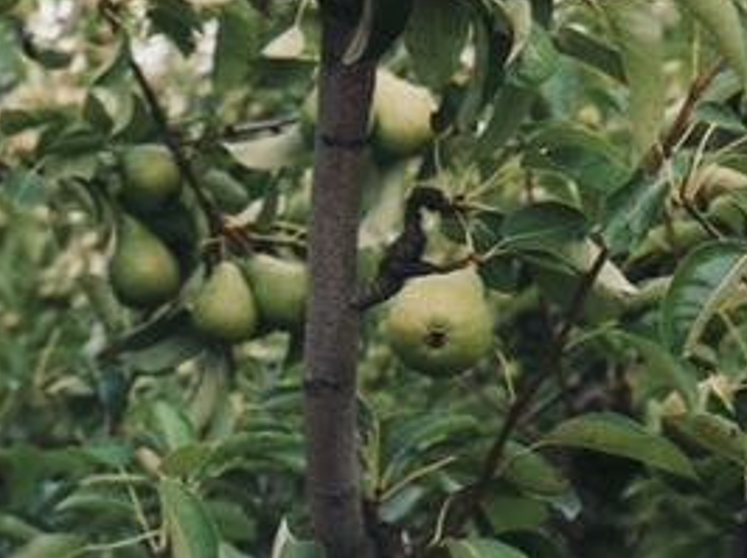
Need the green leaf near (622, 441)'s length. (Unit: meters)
0.10 metres.

